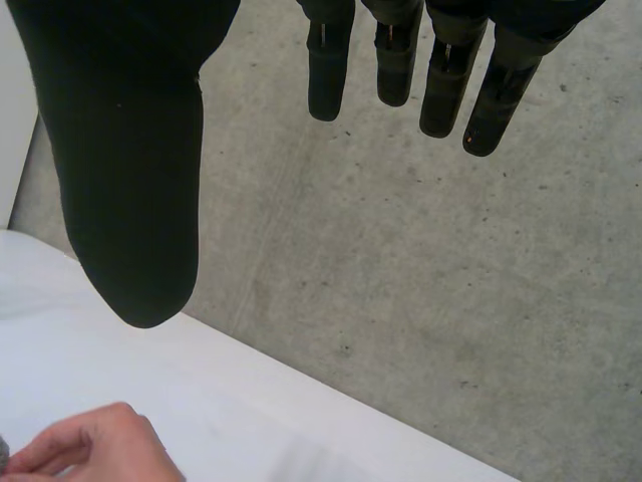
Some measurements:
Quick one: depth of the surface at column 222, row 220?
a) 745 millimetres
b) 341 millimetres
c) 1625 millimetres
a
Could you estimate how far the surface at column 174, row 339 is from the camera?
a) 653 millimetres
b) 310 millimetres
a
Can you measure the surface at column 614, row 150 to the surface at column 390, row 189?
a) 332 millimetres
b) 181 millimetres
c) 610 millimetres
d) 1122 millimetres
a
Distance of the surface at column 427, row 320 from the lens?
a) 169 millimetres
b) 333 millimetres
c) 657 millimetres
c
